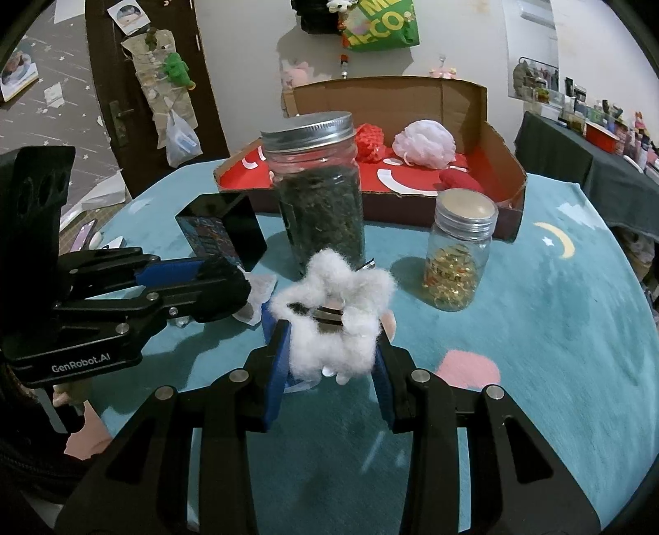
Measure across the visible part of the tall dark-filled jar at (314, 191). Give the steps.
Real span ≈ 5.2 cm
Edges: (278, 196), (360, 187)
Apparent span = sqrt((360 - 278)^2 + (196 - 187)^2) = 82 px
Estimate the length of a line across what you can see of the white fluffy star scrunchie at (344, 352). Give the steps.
Real span ≈ 6.0 cm
Edges: (308, 380), (343, 258)
Apparent span = sqrt((343 - 308)^2 + (380 - 258)^2) = 127 px
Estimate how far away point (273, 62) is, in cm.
108.1
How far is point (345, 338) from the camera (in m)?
0.101
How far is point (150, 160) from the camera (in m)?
1.053
